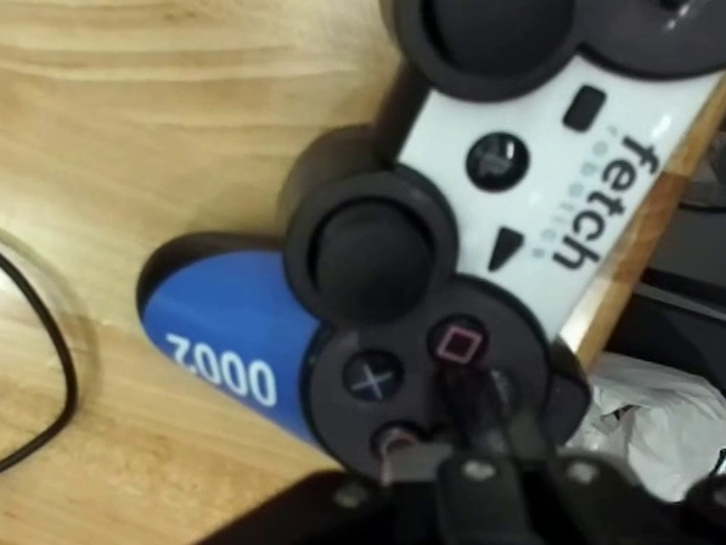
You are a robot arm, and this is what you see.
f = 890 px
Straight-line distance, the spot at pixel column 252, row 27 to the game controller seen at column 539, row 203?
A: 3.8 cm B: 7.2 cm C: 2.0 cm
B
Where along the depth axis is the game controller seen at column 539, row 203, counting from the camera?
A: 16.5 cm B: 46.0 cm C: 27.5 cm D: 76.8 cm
A
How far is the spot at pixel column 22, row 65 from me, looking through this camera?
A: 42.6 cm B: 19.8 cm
B
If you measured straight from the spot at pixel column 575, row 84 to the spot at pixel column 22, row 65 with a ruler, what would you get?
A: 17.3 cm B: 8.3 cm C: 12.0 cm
C
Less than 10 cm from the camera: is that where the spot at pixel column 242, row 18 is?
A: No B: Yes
A
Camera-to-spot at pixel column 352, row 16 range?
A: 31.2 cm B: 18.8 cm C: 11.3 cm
B
